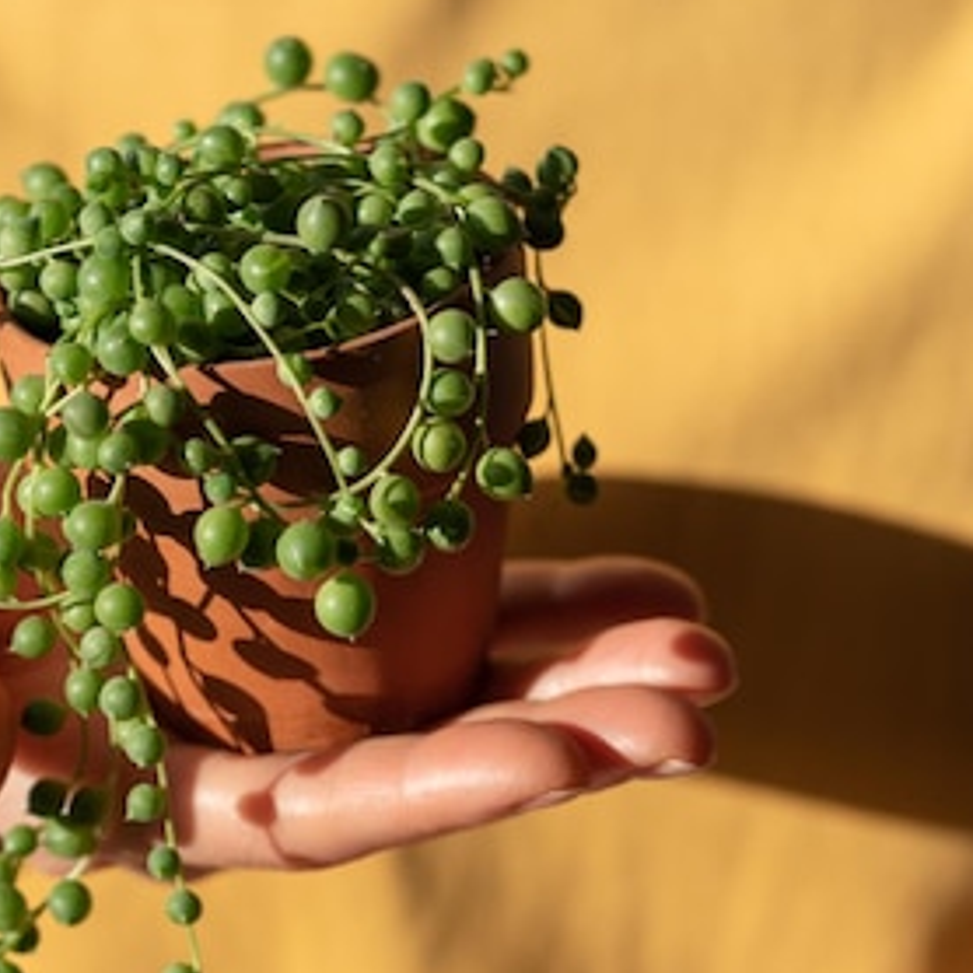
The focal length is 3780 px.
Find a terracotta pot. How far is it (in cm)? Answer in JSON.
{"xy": [267, 614], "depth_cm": 57.7}
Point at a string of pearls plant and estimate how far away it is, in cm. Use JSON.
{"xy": [127, 418], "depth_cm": 53.7}
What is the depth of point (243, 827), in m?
0.579
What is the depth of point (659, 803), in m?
0.695
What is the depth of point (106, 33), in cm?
69.1
